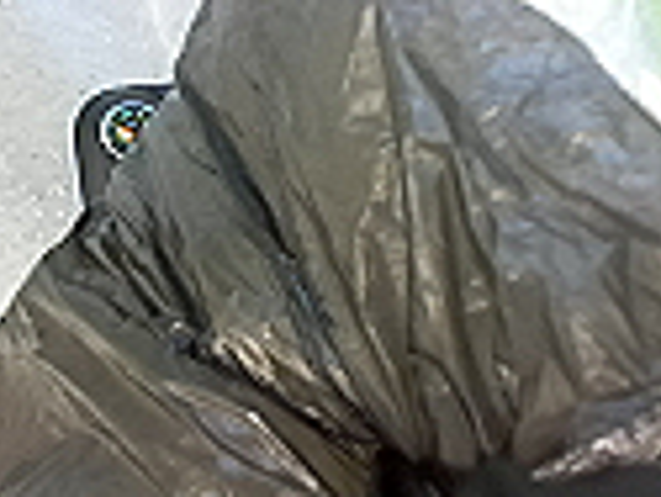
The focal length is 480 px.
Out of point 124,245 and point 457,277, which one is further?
point 124,245

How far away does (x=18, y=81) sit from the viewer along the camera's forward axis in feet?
2.244

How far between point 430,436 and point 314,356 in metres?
0.037

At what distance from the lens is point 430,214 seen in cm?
12.6

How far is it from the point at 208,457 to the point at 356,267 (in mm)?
63

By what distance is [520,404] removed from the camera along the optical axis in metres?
0.122

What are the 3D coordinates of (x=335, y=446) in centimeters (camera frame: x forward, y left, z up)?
(13.0, -0.1, -5.4)

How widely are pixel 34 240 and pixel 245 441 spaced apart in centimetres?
57.5

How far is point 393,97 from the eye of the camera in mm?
130

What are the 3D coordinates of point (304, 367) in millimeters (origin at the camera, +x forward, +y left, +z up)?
(129, 7, -32)

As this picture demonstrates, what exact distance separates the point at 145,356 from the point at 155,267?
29mm

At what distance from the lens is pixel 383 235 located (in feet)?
0.418

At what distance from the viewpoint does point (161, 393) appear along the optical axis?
0.131 metres

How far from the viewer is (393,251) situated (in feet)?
0.415

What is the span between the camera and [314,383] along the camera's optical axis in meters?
0.129

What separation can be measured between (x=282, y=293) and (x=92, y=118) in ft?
1.396

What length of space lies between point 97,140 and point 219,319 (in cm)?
40.2

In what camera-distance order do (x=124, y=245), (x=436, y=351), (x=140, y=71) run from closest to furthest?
(x=436, y=351) < (x=124, y=245) < (x=140, y=71)

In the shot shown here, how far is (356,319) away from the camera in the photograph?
0.416 ft

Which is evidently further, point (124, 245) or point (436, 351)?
point (124, 245)

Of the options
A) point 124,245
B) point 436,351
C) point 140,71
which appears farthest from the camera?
point 140,71

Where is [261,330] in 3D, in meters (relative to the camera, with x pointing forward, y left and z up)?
(0.131, 0.019, -0.022)

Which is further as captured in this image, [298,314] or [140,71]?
[140,71]
